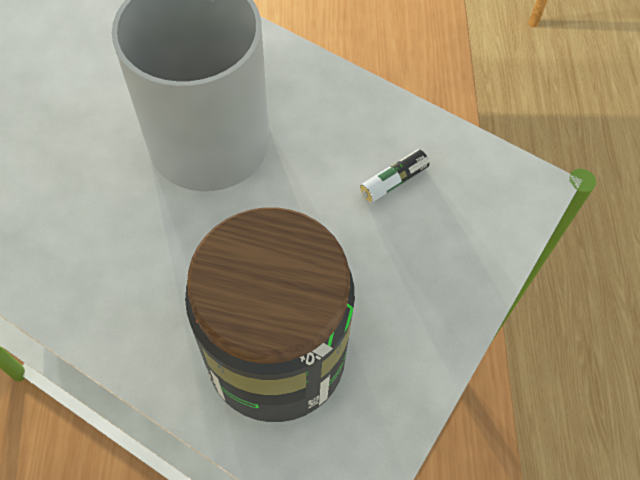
In the comparison between the battery at 394,175 and the jar at 271,312, the closer to the camera is the jar.
Pixel 199,95 appears at a camera distance of 0.419 m.
Judging by eye, pixel 372,291 is 0.478 m from the camera.
Pixel 424,197 sits 0.511 m from the camera.
